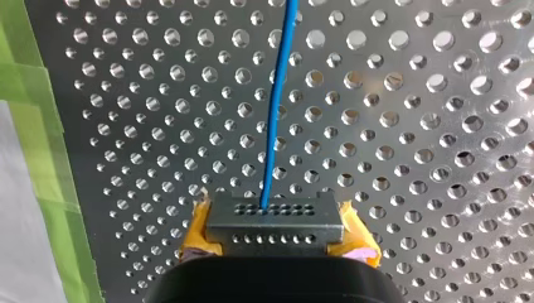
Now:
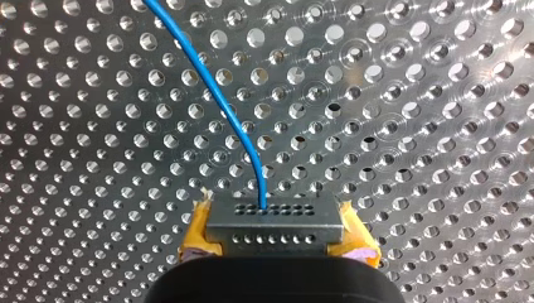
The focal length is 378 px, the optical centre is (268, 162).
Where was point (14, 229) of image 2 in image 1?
hidden
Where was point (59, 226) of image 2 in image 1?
hidden
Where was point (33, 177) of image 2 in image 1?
hidden
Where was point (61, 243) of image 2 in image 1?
hidden
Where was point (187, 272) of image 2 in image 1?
on the gripper
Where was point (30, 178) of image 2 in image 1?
hidden
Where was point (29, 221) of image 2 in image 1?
hidden
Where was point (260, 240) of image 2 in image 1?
moved
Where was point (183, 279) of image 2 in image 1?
on the gripper
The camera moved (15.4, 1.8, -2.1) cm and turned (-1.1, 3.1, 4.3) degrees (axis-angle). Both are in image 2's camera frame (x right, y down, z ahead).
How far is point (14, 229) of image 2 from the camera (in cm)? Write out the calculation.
Same point in image 1: hidden, so can't triangulate
Depth by eye: about 30.3 cm
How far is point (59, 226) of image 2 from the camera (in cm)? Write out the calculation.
Same point in image 1: hidden, so can't triangulate
Depth by eye: about 29.2 cm
